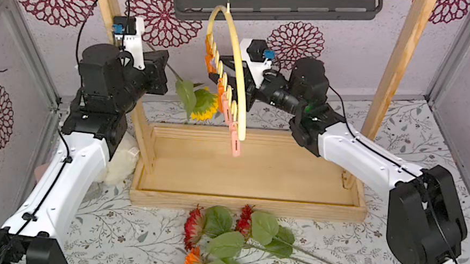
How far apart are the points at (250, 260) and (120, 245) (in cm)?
30.4
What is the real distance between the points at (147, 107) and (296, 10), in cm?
53.5
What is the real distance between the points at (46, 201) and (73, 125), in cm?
14.6
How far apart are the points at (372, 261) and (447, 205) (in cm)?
41.2
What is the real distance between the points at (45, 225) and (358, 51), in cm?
97.7
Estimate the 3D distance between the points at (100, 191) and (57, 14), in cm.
47.8
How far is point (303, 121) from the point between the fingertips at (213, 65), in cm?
21.7
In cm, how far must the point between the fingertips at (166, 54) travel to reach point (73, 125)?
27.6
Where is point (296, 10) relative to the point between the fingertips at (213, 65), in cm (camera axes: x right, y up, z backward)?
19.5, 15.9, -15.7
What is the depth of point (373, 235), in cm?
95.5
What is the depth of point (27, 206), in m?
0.489
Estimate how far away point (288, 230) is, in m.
0.958
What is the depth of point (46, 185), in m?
0.512
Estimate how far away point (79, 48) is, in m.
1.132
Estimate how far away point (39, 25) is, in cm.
107.4
